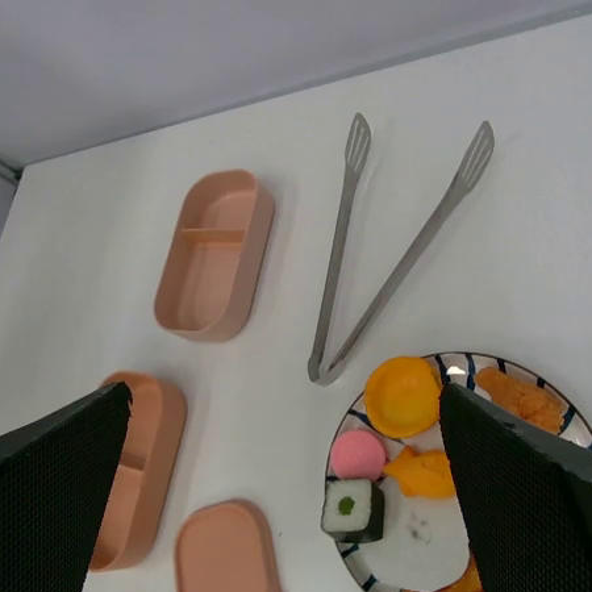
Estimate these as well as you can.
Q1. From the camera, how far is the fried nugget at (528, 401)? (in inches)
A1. 13.5

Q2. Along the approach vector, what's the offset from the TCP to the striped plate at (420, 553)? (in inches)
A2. 0.9

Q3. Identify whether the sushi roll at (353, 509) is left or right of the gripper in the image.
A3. right

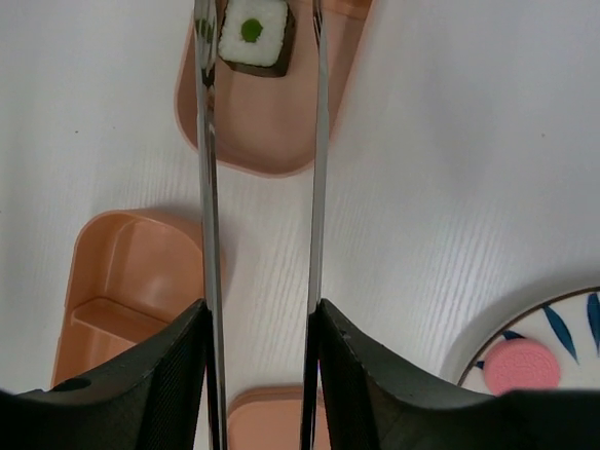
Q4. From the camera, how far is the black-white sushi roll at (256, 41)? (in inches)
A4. 9.6

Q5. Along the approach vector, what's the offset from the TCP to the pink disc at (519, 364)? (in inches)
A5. 1.1

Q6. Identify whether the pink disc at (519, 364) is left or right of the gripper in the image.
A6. right

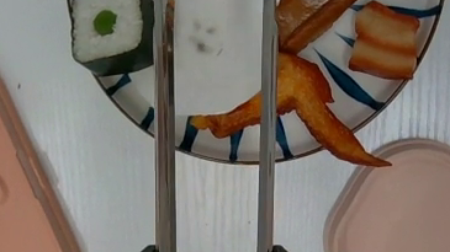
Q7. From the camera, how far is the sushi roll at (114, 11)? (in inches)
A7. 9.8

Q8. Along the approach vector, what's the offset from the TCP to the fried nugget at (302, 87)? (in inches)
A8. 4.7

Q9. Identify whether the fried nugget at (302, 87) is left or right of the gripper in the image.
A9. right

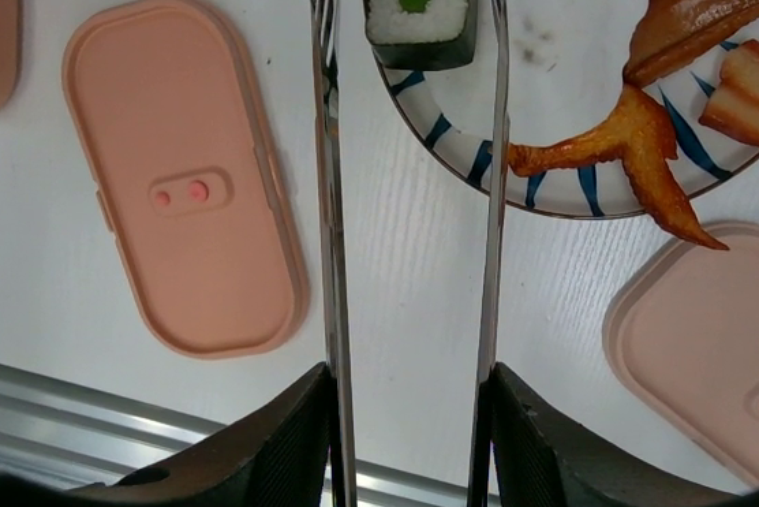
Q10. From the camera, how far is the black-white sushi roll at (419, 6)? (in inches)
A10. 8.3

